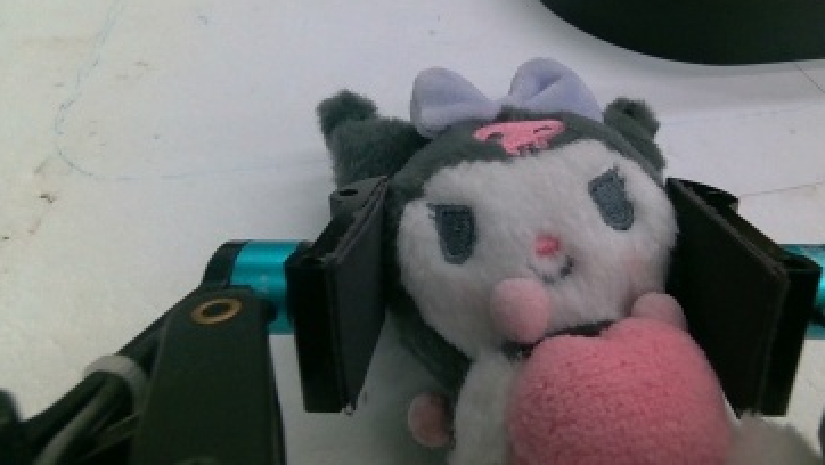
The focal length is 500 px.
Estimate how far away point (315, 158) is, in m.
0.16
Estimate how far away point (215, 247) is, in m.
0.13
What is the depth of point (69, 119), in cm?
16.3
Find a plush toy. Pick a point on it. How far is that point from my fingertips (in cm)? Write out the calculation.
Where the fingertips would meet: at (521, 223), depth: about 11.4 cm
Plush toy: at (529, 231), depth: about 7.3 cm
Forward = object depth - fingertip depth = 7.3 - 11.4 = -4.1 cm
Right of the fingertips: about -0.2 cm
Down from the fingertips: about -0.2 cm
Straight-line distance = sqrt(forward^2 + right^2 + down^2) = sqrt((-4.1)^2 + (-0.2)^2 + (-0.2)^2) = 4.1 cm
